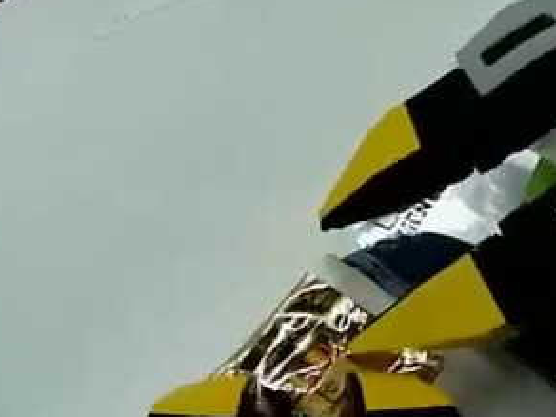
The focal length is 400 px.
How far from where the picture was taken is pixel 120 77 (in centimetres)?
29.2

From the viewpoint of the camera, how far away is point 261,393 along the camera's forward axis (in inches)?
5.09

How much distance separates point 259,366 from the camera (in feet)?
0.449

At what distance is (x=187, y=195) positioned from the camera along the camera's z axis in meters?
0.198

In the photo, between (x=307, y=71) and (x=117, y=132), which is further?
(x=307, y=71)

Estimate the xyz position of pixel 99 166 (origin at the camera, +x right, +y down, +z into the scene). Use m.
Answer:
(-0.105, -0.024, 0.221)

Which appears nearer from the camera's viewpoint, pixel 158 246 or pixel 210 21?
pixel 158 246

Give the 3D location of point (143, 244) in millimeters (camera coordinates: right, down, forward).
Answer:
(-62, 17, 180)

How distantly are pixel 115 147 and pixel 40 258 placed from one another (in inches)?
3.32

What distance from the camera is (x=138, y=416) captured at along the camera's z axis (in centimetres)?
12.7

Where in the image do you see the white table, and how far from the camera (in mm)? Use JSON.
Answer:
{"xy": [48, 191], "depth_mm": 212}

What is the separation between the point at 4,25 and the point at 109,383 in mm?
630

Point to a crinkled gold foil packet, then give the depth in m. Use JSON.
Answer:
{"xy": [305, 372], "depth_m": 0.133}

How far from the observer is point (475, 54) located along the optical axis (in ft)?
0.361

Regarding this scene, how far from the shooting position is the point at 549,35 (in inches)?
3.46

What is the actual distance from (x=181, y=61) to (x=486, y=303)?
28.0 cm

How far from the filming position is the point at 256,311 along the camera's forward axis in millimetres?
153

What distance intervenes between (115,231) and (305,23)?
24.0 centimetres

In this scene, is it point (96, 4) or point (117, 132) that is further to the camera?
point (96, 4)
